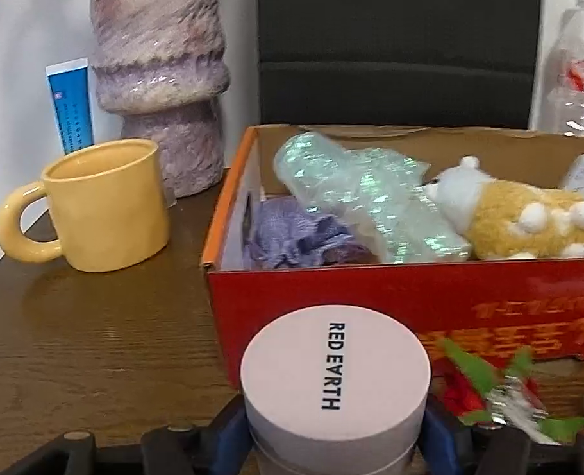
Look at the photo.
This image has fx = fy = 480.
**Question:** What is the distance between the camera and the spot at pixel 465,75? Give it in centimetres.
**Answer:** About 38.8 cm.

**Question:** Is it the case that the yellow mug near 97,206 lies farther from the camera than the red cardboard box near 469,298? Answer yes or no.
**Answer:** yes

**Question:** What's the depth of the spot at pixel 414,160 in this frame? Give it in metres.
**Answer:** Its depth is about 0.402 m.

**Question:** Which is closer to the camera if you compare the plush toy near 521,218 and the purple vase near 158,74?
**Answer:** The plush toy.

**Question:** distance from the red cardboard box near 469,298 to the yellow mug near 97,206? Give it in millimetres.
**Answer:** roughly 252 mm

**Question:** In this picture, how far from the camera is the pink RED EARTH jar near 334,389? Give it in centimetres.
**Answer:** Looks like 12.1 cm.

